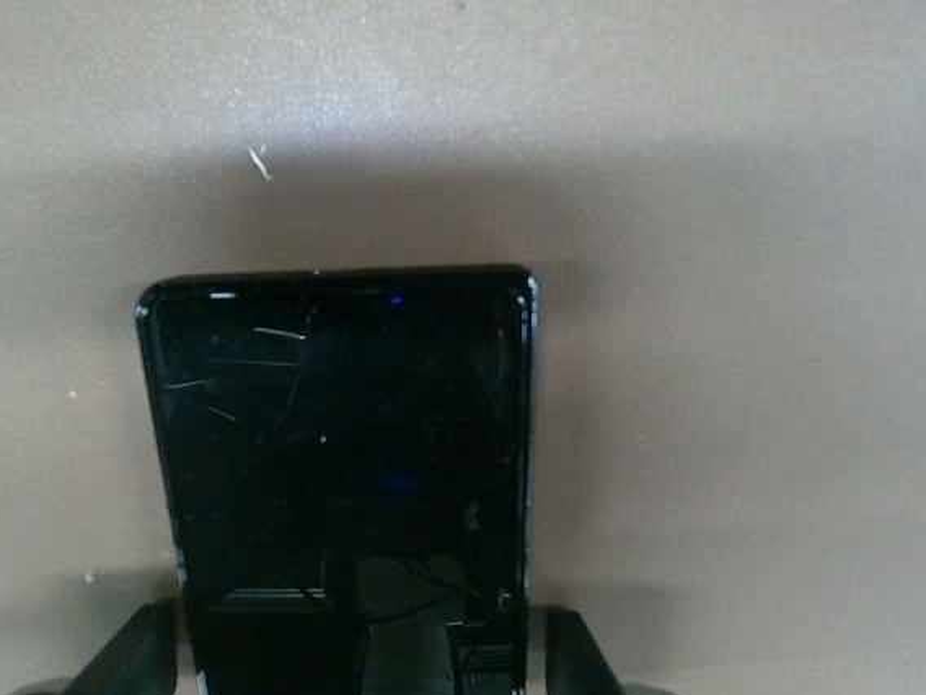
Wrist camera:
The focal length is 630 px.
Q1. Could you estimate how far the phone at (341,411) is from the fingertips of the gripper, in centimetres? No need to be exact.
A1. 8 centimetres

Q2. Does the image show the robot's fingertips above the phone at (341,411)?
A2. no

